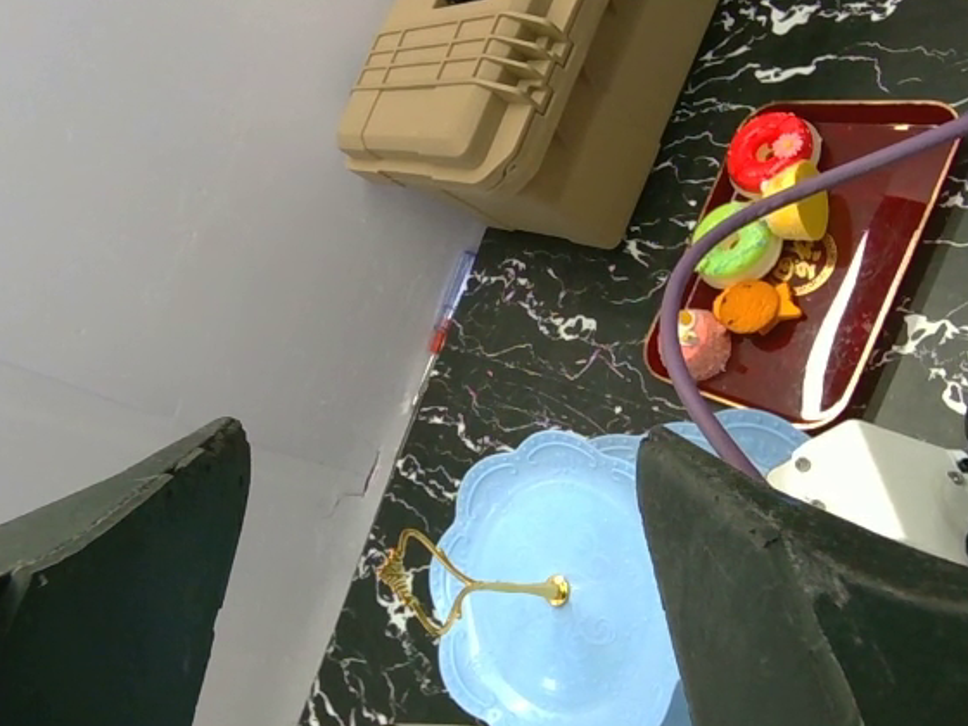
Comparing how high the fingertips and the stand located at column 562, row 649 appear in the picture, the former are higher.
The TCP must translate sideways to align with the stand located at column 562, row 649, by 5.5 cm to the right.
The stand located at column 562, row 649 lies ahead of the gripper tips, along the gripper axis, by 3.3 cm.
